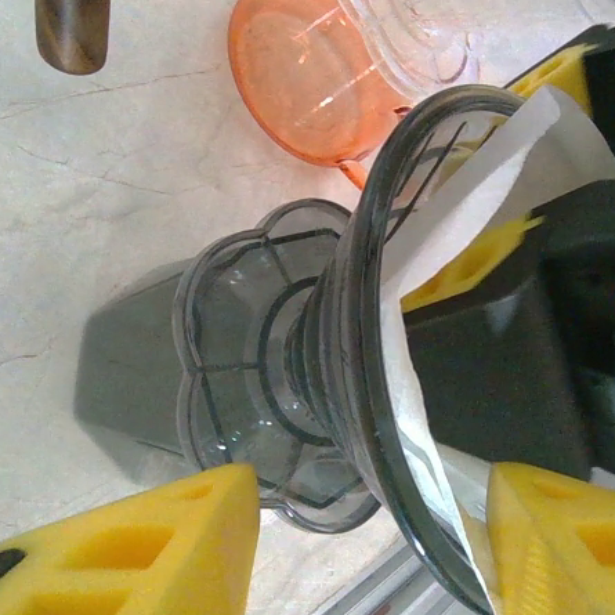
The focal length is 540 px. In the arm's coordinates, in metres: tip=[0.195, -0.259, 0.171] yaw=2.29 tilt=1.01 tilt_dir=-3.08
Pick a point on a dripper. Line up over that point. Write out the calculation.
Dripper: pixel (245, 368)
Where the gripper would land: (372, 491)
Gap right in the image ≈ 0.007 m, after correcting for the viewing angle (in raw pixels, the point is left of the landing spot)
Gap up in the image ≈ 0.027 m
Image right, in the arm's axes = (cos(yaw), sin(yaw)) = (cos(2.29), sin(2.29)) = (-0.659, 0.752)
Image up, in the arm's axes = (-sin(yaw), cos(yaw)) = (-0.752, -0.659)
Move = gap right × image right + gap up × image up = 0.007 × (-0.659, 0.752) + 0.027 × (-0.752, -0.659) = (-0.025, -0.013) m
Target = tip + move = (0.195, -0.259) + (-0.025, -0.013) = (0.170, -0.272) m
Length of the move = √((-0.025)² + (-0.013)²) = 0.028 m
Lined up before moving (within 0.02 m)? 0.028 ≥ 0.02, so no
